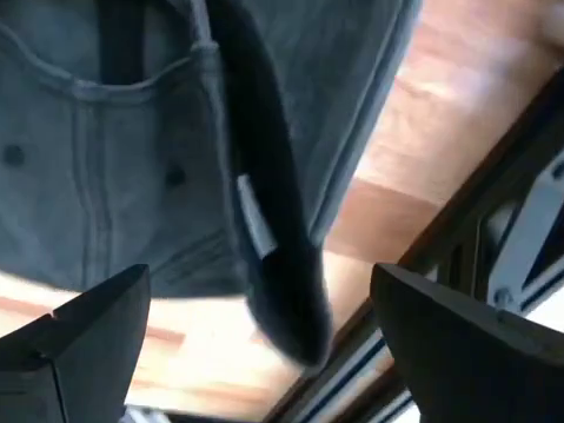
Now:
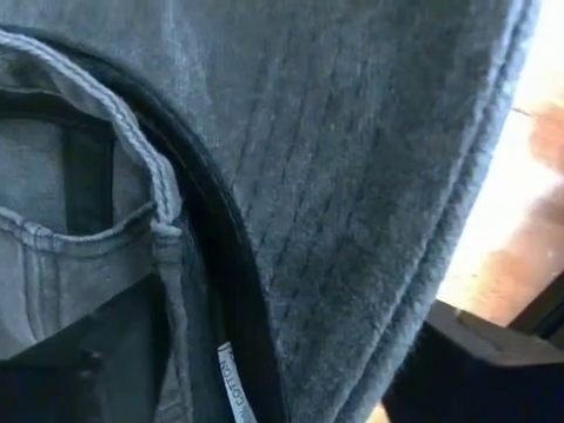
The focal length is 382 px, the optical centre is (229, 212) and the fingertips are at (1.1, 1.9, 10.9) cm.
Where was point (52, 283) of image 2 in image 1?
[97, 134]
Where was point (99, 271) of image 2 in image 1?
[138, 120]
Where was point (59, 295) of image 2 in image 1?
[103, 146]
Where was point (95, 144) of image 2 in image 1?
[132, 10]
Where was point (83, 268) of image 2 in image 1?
[124, 117]
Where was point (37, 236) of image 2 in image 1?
[85, 88]
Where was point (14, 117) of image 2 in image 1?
out of view
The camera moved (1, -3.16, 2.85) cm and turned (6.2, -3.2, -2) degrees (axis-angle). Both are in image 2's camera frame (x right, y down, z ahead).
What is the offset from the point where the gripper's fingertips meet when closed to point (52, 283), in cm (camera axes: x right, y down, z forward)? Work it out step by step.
In image 1: (97, 134)
Lens distortion: small
Without the rotation = (97, 134) rotated by (-6.2, 3.2, 2) degrees = (124, 173)
Parallax in y = 173 - 283 = -110 px
Pixels from centre = 173 - 212 = -39 px
Depth = (focal length × move down - pixels from centre × move ahead) / parallax = (382 × (-3.16) - (-39) × 2.85) / (-110) = (-1207.12 - (-111.15)) / (-110) = -1095.97 / (-110) = 10.0 cm
Right of the camera = (x - centre x) × depth / focal length = (52 - 229) × 10.0 / 382 = -4.6 cm
Down from the camera = (y - centre y) × depth / focal length = (283 - 212) × 10.0 / 382 = 1.9 cm
Offset = (right, down, depth) - fingertips = (-4.6, 1.9, 10.0) - (1.1, 1.9, 10.9) = (-5.7, 0.0, -0.9) cm
Would the fingertips close on that exact spot? no
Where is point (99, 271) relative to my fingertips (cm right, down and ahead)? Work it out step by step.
In image 1: (138, 120)
Lens distortion: small
Without the rotation = (138, 120) rotated by (-6.2, 3.2, 2) degrees = (164, 161)
Parallax in y = 161 - 271 = -110 px
Pixels from centre = 161 - 212 = -51 px
Depth = (focal length × move down - pixels from centre × move ahead) / parallax = (382 × (-3.16) - (-51) × 2.85) / (-110) = (-1207.12 - (-145.35)) / (-110) = -1061.77 / (-110) = 9.7 cm
Right of the camera = (x - centre x) × depth / focal length = (99 - 229) × 9.7 / 382 = -3.3 cm
Down from the camera = (y - centre y) × depth / focal length = (271 - 212) × 9.7 / 382 = 1.5 cm
Offset = (right, down, depth) - fingertips = (-3.3, 1.5, 9.7) - (1.1, 1.9, 10.9) = (-4.4, -0.4, -1.2) cm
Would the fingertips close on that exact spot? maybe
